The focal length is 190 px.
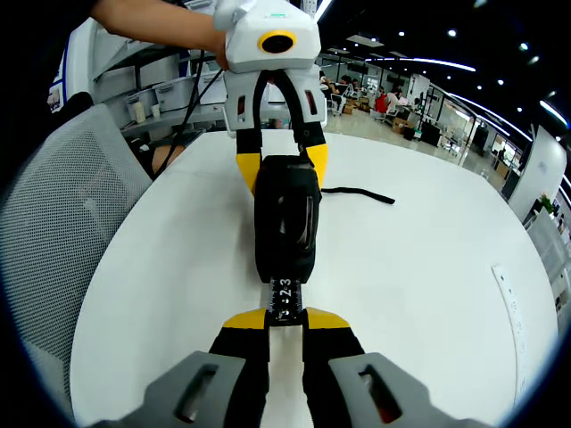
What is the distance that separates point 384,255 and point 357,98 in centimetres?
560.7

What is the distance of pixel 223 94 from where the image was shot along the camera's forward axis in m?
0.947

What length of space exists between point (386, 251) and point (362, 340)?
10.2 centimetres

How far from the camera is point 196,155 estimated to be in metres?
0.332

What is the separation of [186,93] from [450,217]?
147.5 centimetres

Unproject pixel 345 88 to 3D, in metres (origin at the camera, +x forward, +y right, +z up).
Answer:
(3.305, 1.252, 2.909)

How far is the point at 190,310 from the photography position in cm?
12.8

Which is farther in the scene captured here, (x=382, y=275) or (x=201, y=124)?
(x=201, y=124)

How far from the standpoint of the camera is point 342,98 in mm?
3360

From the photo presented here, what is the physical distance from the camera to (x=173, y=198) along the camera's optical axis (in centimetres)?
23.2

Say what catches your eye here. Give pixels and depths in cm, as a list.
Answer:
- case (285, 218): 11.8 cm
- blade (284, 299): 12.2 cm

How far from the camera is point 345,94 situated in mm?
3557

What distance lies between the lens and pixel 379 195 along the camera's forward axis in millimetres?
253

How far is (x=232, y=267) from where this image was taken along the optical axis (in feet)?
0.538

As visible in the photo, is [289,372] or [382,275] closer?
[289,372]

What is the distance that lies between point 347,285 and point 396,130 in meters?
4.385

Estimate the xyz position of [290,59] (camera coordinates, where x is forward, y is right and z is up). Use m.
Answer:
(0.114, 0.001, 0.133)

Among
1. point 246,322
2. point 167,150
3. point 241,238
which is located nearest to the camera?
point 246,322
